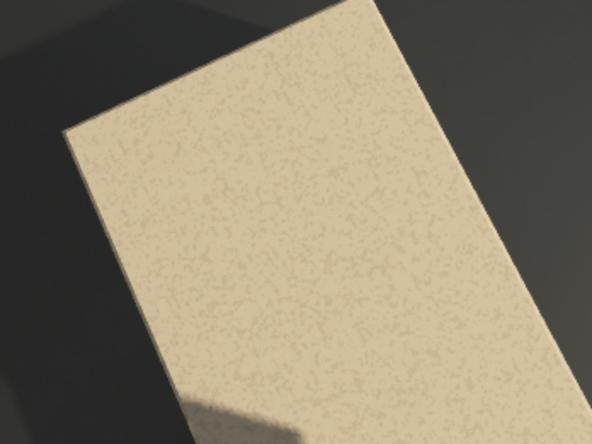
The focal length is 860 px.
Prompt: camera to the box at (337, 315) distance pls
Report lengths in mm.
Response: around 159 mm

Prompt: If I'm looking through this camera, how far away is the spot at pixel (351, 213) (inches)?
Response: around 6.3 in

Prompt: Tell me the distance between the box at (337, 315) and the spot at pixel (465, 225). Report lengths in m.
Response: around 0.029 m

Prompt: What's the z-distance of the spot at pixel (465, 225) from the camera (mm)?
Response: around 160 mm

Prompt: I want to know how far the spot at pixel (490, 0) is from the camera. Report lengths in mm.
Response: around 212 mm

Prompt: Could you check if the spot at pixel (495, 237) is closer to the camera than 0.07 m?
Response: no

